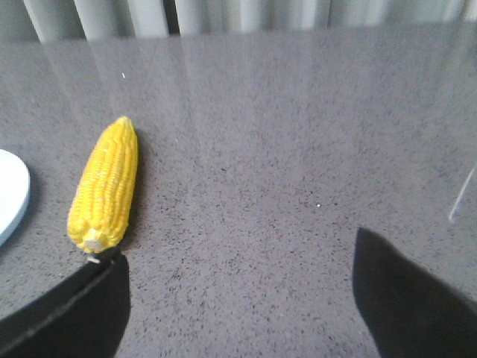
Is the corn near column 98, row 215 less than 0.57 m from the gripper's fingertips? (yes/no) Yes
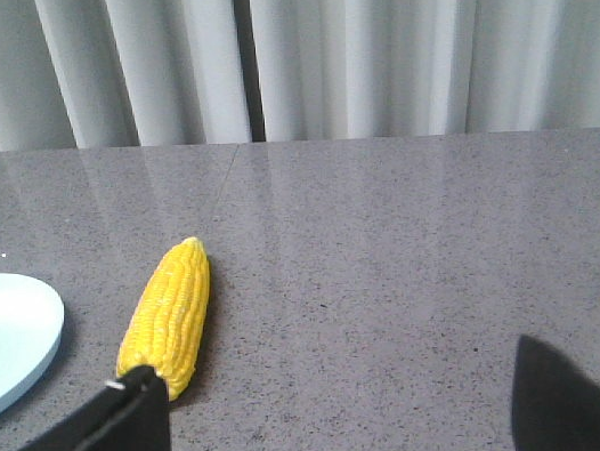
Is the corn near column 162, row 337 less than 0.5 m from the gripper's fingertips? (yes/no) Yes
